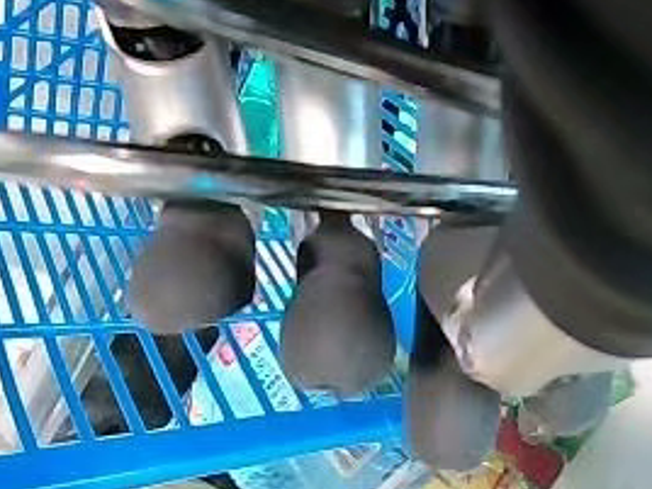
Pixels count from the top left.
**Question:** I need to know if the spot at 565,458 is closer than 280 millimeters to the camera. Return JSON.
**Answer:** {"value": false}

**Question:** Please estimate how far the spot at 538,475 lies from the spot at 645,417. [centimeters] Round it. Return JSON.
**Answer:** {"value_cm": 9}

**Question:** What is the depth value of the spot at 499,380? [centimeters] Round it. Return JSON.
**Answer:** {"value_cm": 11}

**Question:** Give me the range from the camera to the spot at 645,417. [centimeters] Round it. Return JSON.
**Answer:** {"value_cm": 50}

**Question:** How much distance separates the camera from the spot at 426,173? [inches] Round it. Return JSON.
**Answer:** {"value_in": 5}

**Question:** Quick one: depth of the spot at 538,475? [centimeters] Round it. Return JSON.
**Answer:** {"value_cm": 53}

